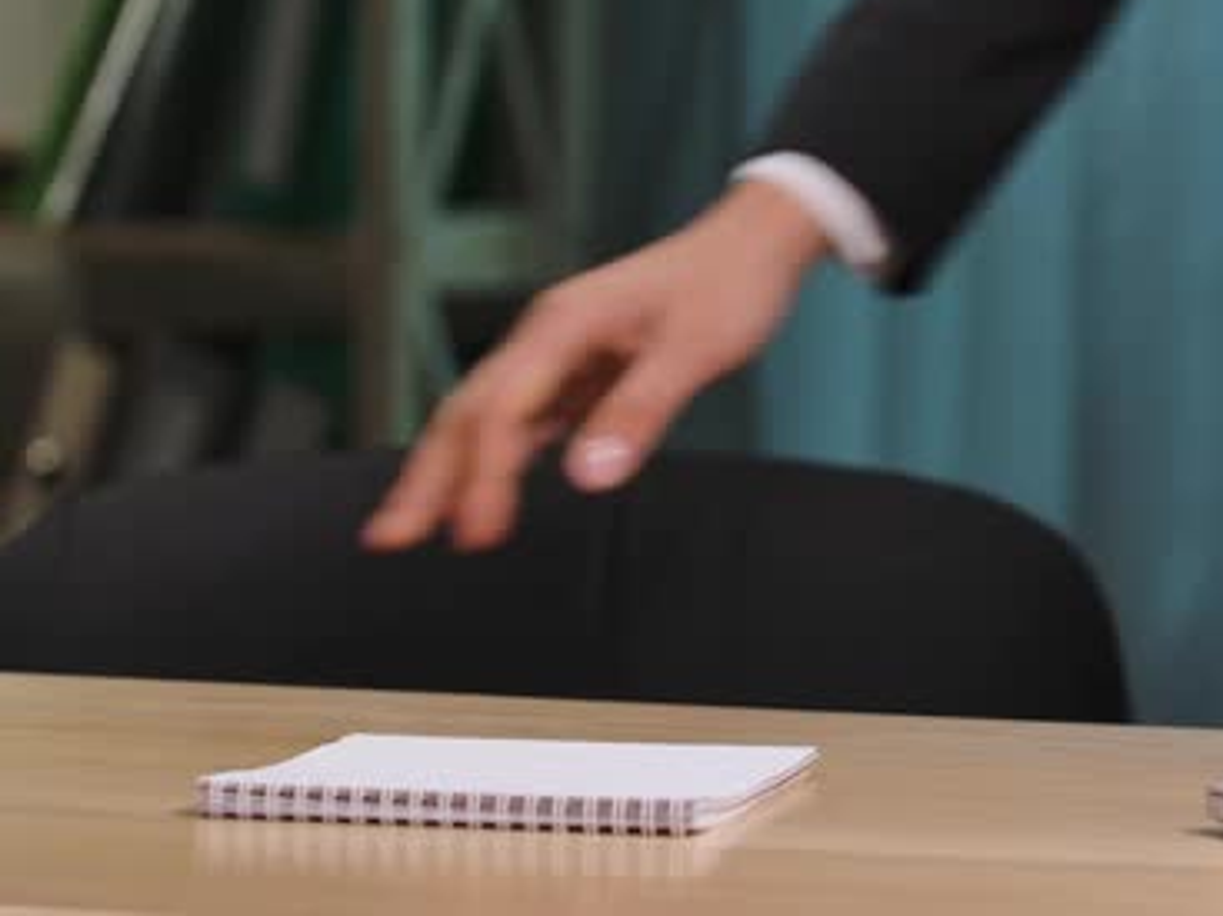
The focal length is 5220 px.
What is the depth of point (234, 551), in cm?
244.8
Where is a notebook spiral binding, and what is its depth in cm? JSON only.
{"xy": [448, 807], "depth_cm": 185.3}
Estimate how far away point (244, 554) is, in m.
2.450
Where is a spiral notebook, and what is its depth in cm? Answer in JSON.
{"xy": [511, 784], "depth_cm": 187.4}
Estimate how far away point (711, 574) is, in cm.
245.7
